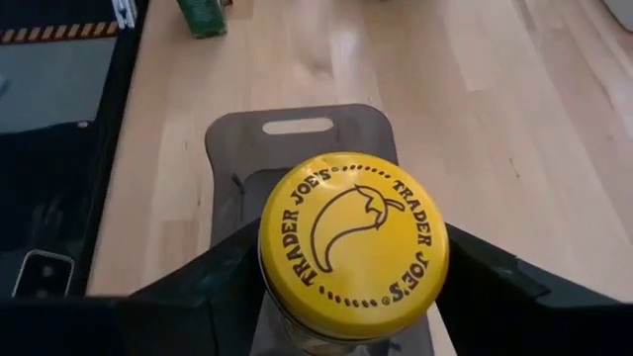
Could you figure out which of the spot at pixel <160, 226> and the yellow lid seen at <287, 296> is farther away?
the spot at pixel <160, 226>
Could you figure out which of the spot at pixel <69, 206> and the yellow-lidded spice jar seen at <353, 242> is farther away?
the spot at pixel <69, 206>
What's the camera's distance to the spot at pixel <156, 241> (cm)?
around 29.0 cm
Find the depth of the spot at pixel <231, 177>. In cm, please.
around 27.6 cm
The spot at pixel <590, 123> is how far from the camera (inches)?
around 12.5 in
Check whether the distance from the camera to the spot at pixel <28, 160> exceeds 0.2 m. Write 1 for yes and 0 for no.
1
